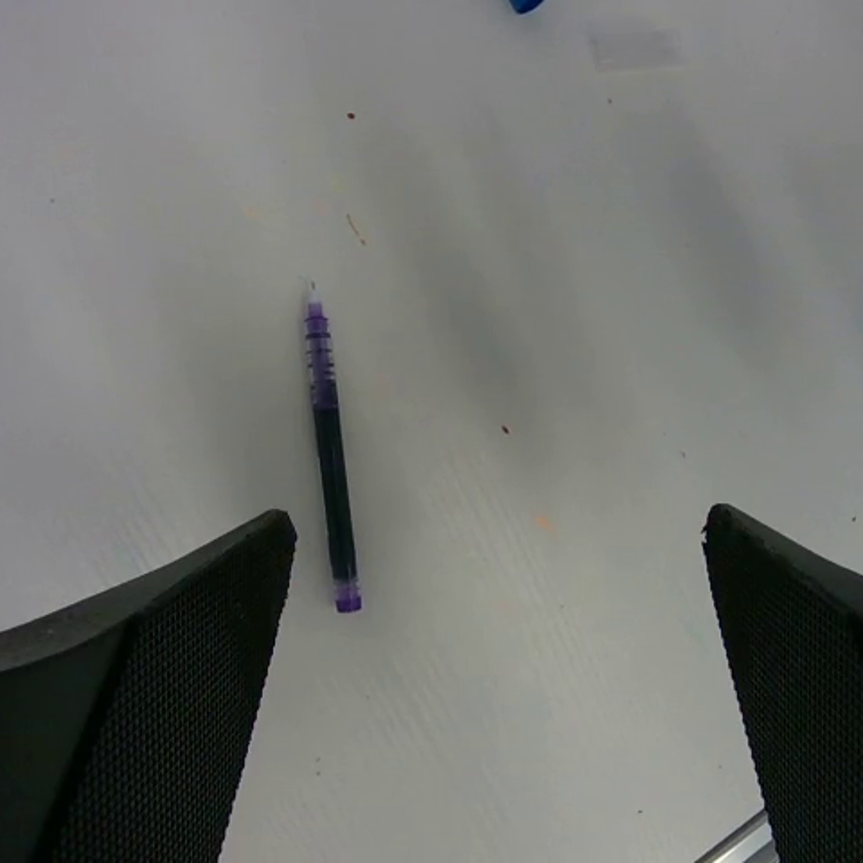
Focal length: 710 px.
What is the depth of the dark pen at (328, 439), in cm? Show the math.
Real span: about 12.5 cm
Endpoints: (310, 283), (349, 611)
Span in the image = sqrt((349 - 310)^2 + (611 - 283)^2) = 330 px
Depth = focal length * real span / span in the image = 710 * 12.5 / 330 = 26.9 cm
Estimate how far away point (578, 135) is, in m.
0.303
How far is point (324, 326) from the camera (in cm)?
26.6
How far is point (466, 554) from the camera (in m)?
0.281
